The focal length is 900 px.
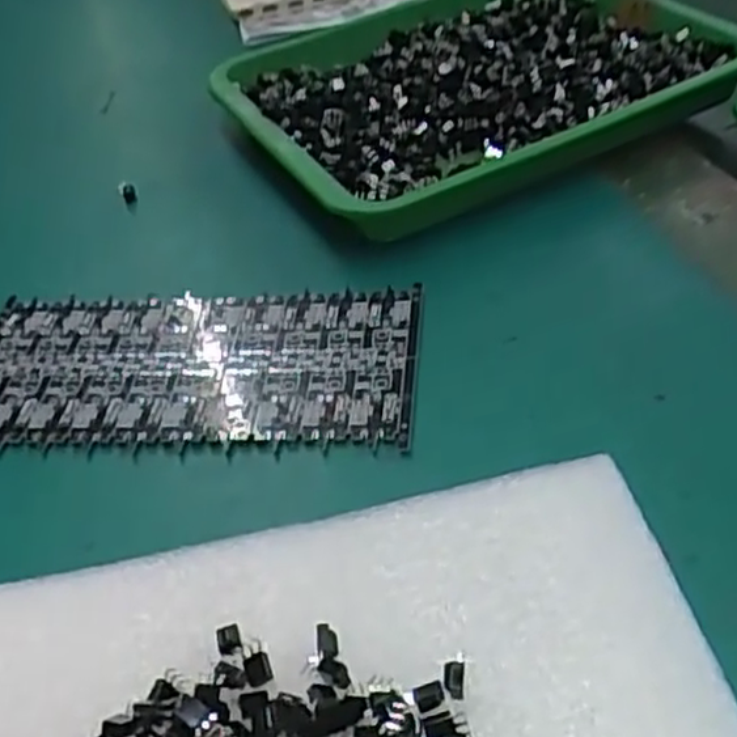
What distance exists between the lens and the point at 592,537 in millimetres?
234

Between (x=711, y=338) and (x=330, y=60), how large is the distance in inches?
9.91

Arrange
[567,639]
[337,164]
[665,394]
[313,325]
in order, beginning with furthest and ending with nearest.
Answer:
[337,164] → [313,325] → [665,394] → [567,639]

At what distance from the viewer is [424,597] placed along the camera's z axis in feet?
0.749

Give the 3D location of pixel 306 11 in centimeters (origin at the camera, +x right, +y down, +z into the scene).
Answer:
(-3.7, -21.5, 54.9)

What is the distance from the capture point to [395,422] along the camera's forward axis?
0.939ft

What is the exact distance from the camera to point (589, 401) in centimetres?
28.7

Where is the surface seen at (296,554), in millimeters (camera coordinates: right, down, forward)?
(-20, 50, 243)

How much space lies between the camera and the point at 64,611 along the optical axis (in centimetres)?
23.8

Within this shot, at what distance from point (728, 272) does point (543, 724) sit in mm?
192

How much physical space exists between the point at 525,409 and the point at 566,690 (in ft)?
0.333

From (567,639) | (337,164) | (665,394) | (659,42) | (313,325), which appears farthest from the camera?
(659,42)

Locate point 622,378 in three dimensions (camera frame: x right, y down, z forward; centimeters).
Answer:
(8.1, 0.3, 29.0)

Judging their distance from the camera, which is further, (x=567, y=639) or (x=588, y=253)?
(x=588, y=253)

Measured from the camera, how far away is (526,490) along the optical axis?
248 millimetres

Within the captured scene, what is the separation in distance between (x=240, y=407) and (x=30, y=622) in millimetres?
95

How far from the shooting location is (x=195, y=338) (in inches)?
12.83

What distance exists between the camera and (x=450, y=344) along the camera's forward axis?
31.6 cm

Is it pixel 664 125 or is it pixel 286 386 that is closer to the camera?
pixel 286 386

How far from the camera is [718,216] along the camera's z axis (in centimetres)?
35.6

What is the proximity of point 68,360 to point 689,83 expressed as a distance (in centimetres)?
27.9

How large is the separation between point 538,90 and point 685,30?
81 millimetres

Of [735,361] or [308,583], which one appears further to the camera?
[735,361]
